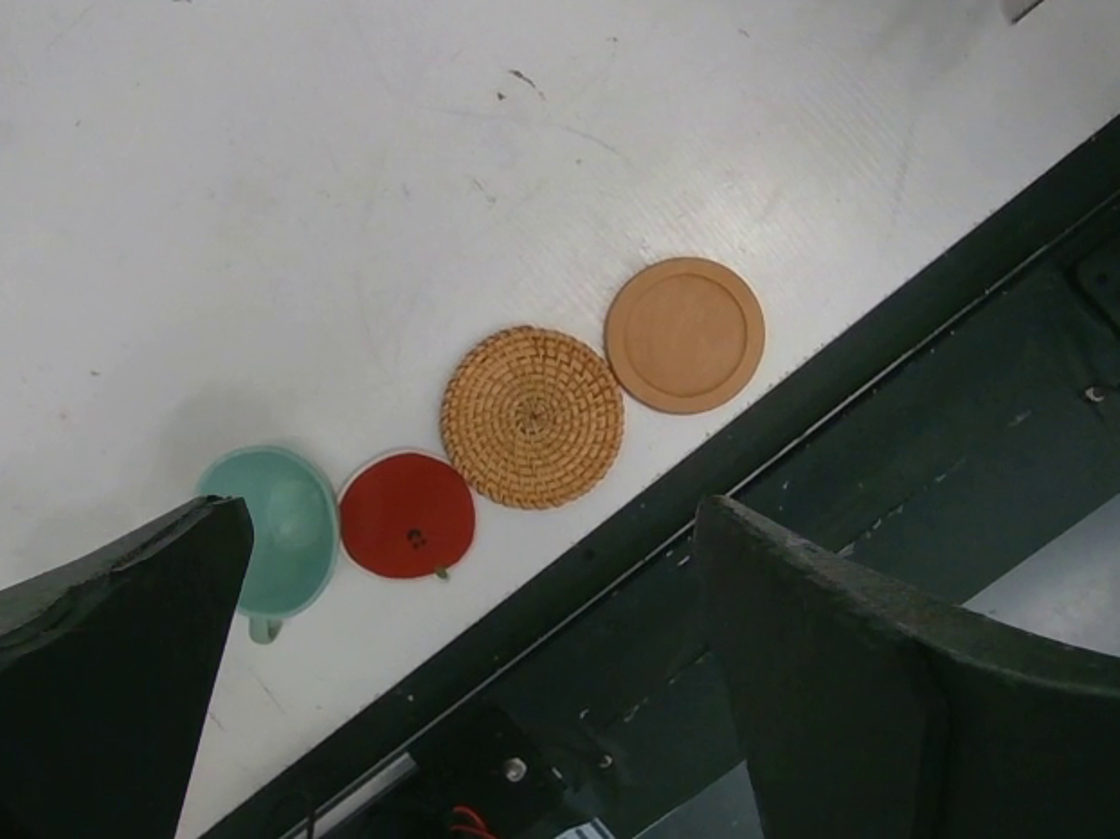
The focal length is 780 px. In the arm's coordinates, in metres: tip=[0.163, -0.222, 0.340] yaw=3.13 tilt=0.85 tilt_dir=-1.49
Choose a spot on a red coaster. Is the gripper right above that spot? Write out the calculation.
Red coaster: at (407, 497)
Going straight down, the gripper lands at: (523, 430)
Gap right in the image ≈ -0.071 m
Gap up in the image ≈ -0.043 m
Image right, in the arm's axes = (cos(yaw), sin(yaw)) = (cos(3.13), sin(3.13)) = (-1.000, 0.012)
Image up, in the arm's axes = (-sin(yaw), cos(yaw)) = (-0.012, -1.000)
Move = gap right × image right + gap up × image up = -0.071 × (-1.000, 0.012) + (-0.043) × (-0.012, -1.000) = (0.072, 0.042) m
New position = tip + move = (0.163, -0.222) + (0.072, 0.042) = (0.235, -0.180) m
Length of the move = √(0.072² + 0.042²) = 0.083 m
Lined up (within 0.02 m)? 0.083 ≥ 0.02, so no
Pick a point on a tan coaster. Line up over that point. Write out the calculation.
Tan coaster: at (533, 398)
Going straight down, the gripper lands at: (523, 430)
Gap right in the image ≈ 0.006 m
Gap up in the image ≈ 0.018 m
Image right, in the arm's axes = (cos(yaw), sin(yaw)) = (cos(3.13), sin(3.13)) = (-1.000, 0.012)
Image up, in the arm's axes = (-sin(yaw), cos(yaw)) = (-0.012, -1.000)
Move = gap right × image right + gap up × image up = 0.006 × (-1.000, 0.012) + 0.018 × (-0.012, -1.000) = (-0.006, -0.018) m
New position = tip + move = (0.163, -0.222) + (-0.006, -0.018) = (0.157, -0.240) m
Length of the move = √((-0.006)² + (-0.018)²) = 0.019 m
Lined up before the move (within 0.02 m)? 0.019 < 0.02, so yes
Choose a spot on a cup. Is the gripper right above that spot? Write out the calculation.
Cup: at (258, 474)
Going straight down, the gripper lands at: (523, 430)
Gap right in the image ≈ -0.153 m
Gap up in the image ≈ -0.027 m
Image right, in the arm's axes = (cos(yaw), sin(yaw)) = (cos(3.13), sin(3.13)) = (-1.000, 0.012)
Image up, in the arm's axes = (-sin(yaw), cos(yaw)) = (-0.012, -1.000)
Move = gap right × image right + gap up × image up = -0.153 × (-1.000, 0.012) + (-0.027) × (-0.012, -1.000) = (0.153, 0.025) m
New position = tip + move = (0.163, -0.222) + (0.153, 0.025) = (0.316, -0.197) m
Length of the move = √(0.153² + 0.025²) = 0.155 m
Lined up (within 0.02 m)? 0.155 ≥ 0.02, so no
